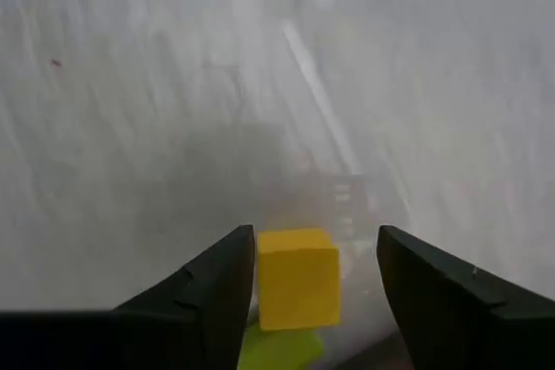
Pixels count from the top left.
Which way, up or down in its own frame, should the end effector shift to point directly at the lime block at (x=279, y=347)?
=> down
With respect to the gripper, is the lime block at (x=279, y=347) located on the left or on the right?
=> left
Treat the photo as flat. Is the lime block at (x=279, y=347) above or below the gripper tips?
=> below
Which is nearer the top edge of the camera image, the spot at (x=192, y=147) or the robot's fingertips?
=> the spot at (x=192, y=147)
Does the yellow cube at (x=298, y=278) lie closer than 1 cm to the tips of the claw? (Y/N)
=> N
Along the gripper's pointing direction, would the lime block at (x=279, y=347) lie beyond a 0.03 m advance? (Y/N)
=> N
